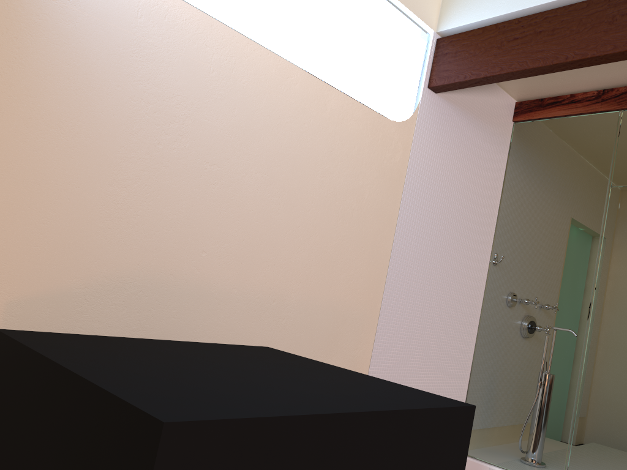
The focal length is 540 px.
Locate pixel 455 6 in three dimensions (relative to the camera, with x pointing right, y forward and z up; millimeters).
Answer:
(784, 3002, 1385)

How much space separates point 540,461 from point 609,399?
0.54m

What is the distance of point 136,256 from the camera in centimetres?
187

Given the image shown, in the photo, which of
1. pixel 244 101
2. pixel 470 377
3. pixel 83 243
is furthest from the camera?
pixel 470 377

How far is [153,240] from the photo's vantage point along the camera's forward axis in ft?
6.27

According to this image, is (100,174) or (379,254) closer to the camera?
(100,174)

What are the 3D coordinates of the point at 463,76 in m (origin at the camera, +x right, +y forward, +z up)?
(0.79, 2.86, 0.95)

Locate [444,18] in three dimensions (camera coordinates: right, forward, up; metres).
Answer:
(0.73, 3.04, 1.33)

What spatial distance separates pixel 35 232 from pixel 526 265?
2.85 m

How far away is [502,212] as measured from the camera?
3.64 metres

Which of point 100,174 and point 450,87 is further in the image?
point 450,87

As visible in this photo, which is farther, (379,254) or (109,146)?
(379,254)

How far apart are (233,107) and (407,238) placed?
1.27m

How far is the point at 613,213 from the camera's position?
315 cm

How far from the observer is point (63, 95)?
5.50ft

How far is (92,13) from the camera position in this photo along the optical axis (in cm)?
173

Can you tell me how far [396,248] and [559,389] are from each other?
52.1 inches

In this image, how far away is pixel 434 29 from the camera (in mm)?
3042

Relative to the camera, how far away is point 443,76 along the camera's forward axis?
2950 mm

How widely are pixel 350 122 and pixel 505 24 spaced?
3.22ft

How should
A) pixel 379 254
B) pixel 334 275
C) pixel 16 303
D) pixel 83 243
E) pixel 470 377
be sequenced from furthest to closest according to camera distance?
1. pixel 470 377
2. pixel 379 254
3. pixel 334 275
4. pixel 83 243
5. pixel 16 303

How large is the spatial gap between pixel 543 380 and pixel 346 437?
2.63 m

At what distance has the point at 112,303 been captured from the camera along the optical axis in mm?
1824
